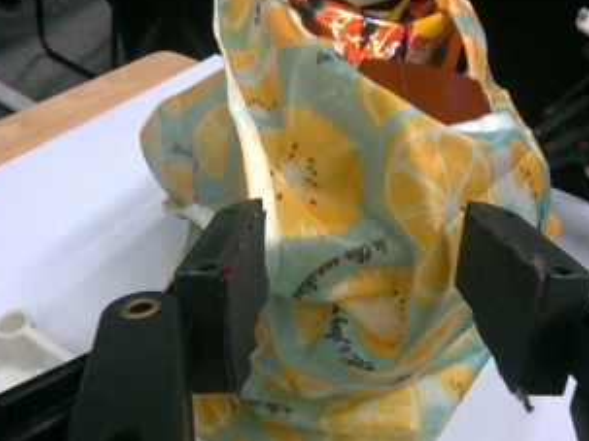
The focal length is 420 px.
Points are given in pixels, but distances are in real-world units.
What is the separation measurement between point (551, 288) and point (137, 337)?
0.067m

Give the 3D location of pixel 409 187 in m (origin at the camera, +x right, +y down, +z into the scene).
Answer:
(0.030, -0.009, 0.108)

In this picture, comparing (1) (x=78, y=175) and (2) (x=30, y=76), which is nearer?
(1) (x=78, y=175)

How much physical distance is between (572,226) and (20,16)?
2313mm

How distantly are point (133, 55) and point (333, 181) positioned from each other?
1520mm

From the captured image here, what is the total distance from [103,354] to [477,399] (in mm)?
271

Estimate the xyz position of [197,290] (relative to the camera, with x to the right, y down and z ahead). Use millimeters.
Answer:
(-16, 12, 73)

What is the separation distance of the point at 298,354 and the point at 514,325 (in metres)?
0.078

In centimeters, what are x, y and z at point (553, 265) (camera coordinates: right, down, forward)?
(4.6, 0.8, 7.1)

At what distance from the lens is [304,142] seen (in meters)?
0.132

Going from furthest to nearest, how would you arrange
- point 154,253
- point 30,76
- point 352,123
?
point 30,76 → point 154,253 → point 352,123

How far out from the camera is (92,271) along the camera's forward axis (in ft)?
1.003

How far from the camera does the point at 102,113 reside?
18.53 inches

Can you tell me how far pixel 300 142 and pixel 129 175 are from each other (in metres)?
0.285

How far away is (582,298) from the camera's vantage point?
0.226ft

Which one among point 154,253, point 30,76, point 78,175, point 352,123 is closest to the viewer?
point 352,123

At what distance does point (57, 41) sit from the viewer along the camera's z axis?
1806 millimetres

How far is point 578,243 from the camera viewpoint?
0.383 meters

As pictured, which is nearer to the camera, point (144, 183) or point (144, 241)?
point (144, 241)

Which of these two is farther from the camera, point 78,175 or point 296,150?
point 78,175

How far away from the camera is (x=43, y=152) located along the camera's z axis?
0.387m

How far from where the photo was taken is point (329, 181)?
0.423 feet

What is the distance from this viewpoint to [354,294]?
120mm
